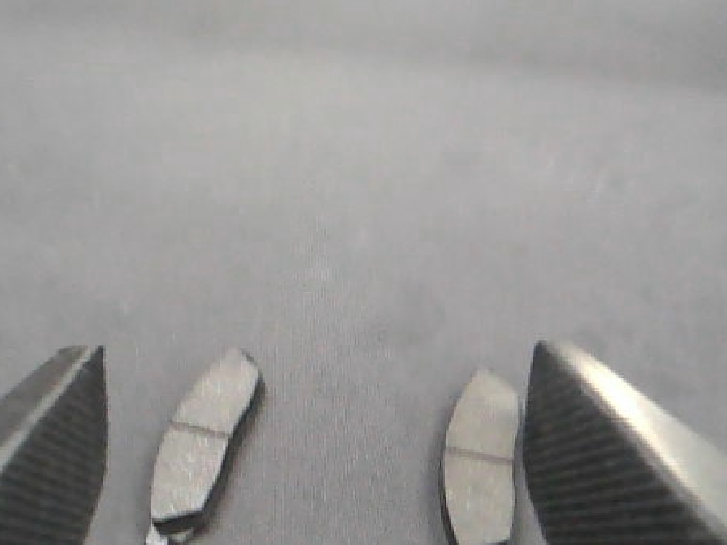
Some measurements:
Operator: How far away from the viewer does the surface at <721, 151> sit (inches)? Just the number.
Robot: 24.0
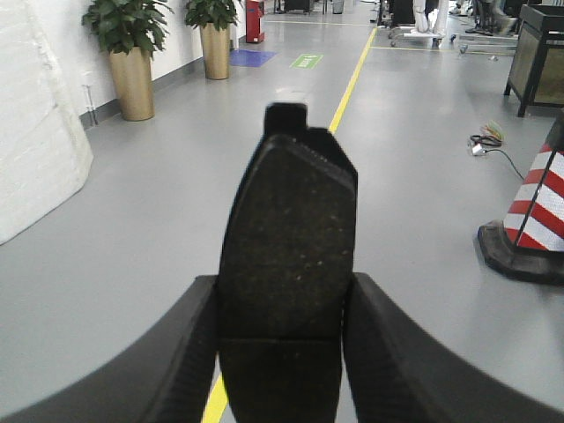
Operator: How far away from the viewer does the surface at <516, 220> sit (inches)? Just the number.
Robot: 69.5
